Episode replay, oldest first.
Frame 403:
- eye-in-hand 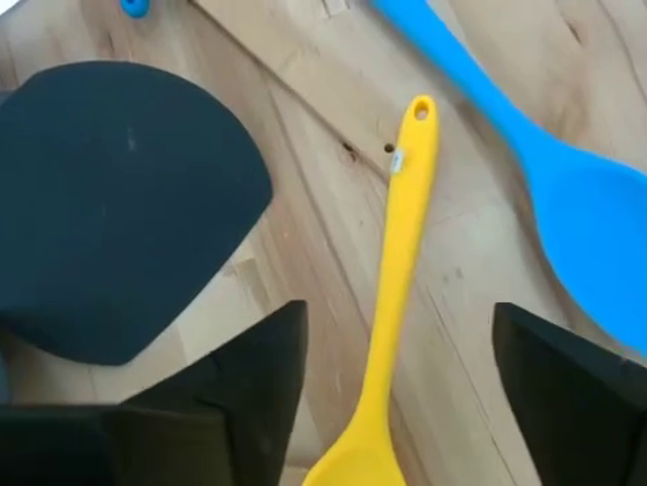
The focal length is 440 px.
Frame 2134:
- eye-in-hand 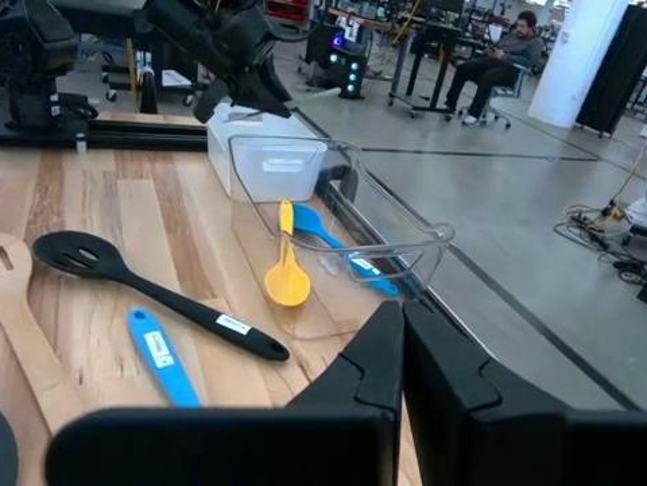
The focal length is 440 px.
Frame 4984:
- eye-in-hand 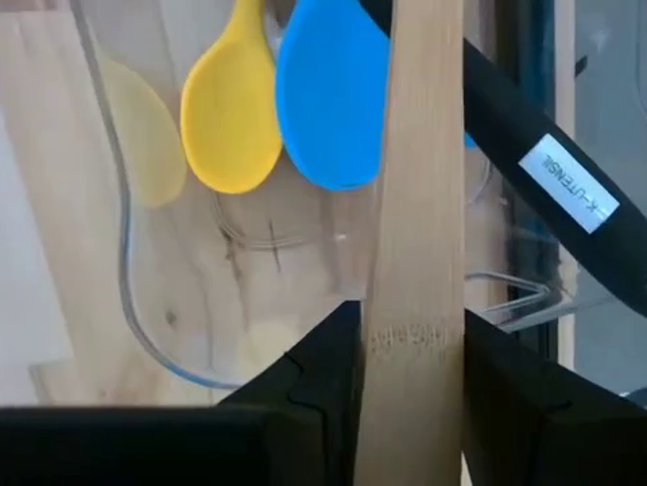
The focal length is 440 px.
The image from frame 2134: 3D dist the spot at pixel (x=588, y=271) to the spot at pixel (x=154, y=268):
2.724 m
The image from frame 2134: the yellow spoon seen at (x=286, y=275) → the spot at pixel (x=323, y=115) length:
4.144 m
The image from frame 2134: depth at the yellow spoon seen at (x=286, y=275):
0.456 m
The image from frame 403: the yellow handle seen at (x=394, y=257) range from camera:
0.171 m
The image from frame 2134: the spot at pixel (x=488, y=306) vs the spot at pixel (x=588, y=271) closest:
The spot at pixel (x=488, y=306)
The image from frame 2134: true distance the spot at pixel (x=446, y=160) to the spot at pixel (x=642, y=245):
1.658 m
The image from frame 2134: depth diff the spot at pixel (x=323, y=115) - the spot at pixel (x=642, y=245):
1.441 m
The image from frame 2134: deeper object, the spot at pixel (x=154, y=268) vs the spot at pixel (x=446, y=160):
The spot at pixel (x=446, y=160)
